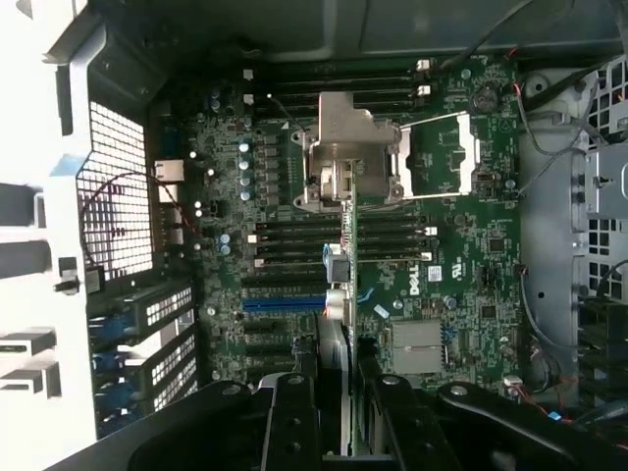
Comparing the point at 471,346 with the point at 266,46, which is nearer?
the point at 266,46

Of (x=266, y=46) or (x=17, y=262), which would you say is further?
(x=17, y=262)

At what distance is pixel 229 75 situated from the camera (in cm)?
33.2

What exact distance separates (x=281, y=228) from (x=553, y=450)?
0.899ft

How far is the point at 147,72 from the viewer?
0.26 m

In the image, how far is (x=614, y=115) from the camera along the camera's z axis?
30.3cm

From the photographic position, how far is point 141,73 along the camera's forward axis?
25.6 cm

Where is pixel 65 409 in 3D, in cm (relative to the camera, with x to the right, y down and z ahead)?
(-12.7, 8.7, 19.6)

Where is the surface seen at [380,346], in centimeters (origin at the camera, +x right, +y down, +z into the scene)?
(5.9, 9.4, 33.9)

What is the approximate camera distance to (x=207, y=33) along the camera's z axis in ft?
0.92

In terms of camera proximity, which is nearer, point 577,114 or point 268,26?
point 268,26

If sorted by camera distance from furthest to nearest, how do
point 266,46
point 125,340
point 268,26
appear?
1. point 266,46
2. point 268,26
3. point 125,340

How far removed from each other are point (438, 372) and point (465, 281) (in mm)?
83

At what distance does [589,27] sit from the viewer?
29.2 centimetres

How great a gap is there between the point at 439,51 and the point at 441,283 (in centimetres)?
19.6

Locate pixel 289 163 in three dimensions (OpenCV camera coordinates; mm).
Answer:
(-20, -66, 334)

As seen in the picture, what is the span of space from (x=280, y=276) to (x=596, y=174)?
0.794 feet

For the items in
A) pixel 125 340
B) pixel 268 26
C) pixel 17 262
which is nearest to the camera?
pixel 125 340

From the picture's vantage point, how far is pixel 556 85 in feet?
1.10

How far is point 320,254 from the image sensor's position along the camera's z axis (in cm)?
33.4

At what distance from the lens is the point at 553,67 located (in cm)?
33.9

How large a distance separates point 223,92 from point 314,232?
0.473 ft

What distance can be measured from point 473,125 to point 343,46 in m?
0.13
